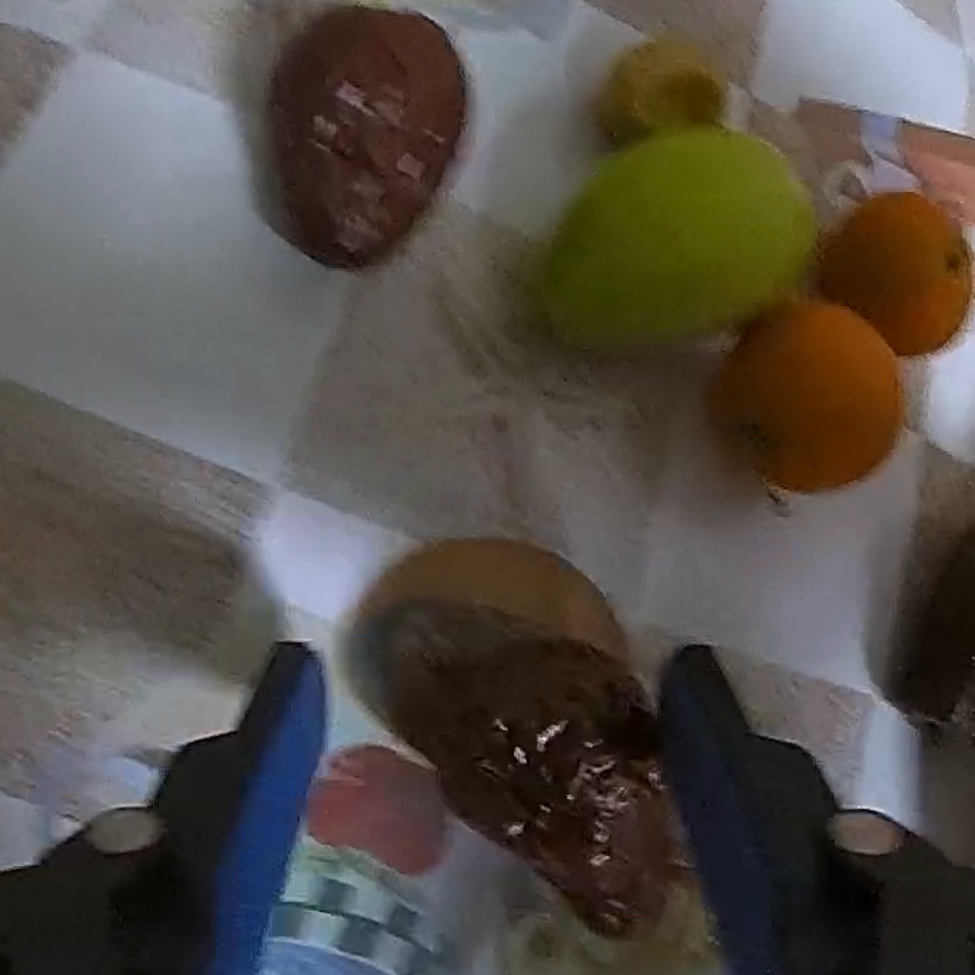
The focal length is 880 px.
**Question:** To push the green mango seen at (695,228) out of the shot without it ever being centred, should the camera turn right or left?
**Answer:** Left

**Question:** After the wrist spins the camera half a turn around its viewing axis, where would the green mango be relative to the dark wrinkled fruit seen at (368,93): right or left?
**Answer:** Left

